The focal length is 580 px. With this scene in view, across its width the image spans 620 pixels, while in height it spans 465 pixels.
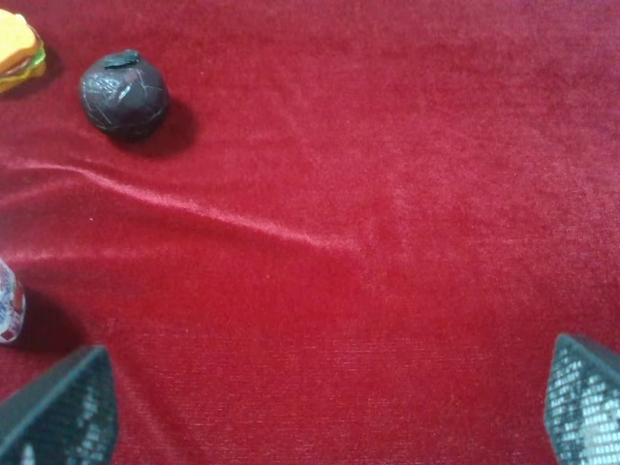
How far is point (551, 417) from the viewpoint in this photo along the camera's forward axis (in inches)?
4.65

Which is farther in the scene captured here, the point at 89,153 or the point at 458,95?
the point at 458,95

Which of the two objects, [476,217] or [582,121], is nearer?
[476,217]

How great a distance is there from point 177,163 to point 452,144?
204mm

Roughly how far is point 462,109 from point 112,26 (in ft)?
0.950

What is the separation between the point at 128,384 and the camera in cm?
34.8

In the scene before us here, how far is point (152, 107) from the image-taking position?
1.313 ft

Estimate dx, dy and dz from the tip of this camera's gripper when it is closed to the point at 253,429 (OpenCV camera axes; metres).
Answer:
(-0.036, 0.082, 0.220)

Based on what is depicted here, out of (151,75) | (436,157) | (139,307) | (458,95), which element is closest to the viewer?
(139,307)

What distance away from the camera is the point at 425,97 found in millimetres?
461

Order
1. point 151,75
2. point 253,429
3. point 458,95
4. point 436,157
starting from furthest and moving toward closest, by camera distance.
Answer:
point 458,95
point 436,157
point 151,75
point 253,429

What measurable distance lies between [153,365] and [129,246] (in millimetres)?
83

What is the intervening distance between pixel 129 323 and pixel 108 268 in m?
0.041

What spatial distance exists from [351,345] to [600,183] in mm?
223

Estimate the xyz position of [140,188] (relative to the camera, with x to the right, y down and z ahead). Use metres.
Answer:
(-0.116, -0.033, 0.409)

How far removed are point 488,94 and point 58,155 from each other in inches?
12.90

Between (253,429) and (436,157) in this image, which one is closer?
(253,429)

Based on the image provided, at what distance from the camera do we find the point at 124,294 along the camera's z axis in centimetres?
37.4

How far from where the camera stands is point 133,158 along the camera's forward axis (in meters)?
0.422

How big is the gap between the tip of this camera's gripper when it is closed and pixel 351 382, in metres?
0.243

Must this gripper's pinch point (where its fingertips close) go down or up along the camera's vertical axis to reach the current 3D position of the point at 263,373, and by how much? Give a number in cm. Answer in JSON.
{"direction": "down", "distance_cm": 5.3}

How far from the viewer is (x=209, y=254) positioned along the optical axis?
1.277 feet

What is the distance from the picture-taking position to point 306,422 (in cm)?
34.2

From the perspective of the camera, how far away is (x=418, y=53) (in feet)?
1.582

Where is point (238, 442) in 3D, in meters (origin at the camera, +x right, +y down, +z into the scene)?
(-0.039, 0.118, 0.336)

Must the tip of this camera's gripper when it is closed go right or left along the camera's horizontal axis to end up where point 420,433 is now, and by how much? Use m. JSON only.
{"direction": "right", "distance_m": 0.061}

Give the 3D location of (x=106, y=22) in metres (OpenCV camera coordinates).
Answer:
(-0.165, -0.174, 0.483)
